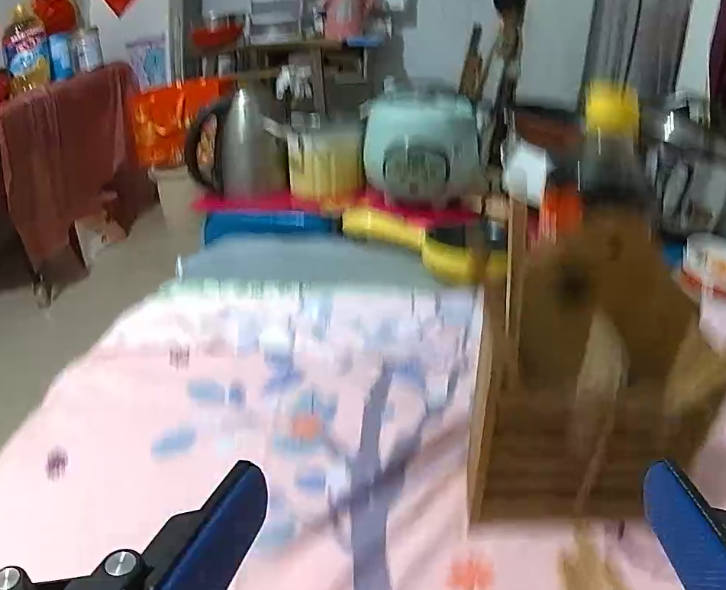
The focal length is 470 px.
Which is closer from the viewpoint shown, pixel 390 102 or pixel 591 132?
pixel 591 132

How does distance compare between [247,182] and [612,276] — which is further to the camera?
[247,182]

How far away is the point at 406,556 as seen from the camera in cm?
25.6

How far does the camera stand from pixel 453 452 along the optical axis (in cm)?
33.5

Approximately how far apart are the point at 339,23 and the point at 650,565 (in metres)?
2.007

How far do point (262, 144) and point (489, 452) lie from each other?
0.786 meters

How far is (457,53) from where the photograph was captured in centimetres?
205.8

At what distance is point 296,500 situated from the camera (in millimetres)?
292

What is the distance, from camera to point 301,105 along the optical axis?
1.852 meters

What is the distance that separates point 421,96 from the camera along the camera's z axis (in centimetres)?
80.8

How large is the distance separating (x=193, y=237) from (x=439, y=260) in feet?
4.969

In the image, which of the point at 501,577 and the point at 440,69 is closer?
the point at 501,577

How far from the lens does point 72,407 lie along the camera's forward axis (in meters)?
0.380

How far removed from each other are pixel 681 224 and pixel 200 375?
0.830m

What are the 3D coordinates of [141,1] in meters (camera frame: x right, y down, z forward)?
(-1.116, -1.373, 1.720)

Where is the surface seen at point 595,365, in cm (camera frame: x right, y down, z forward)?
(13.1, 4.0, 24.1)

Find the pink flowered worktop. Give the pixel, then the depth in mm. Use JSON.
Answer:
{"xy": [242, 392], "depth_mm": 404}

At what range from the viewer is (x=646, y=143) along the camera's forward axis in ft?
2.365
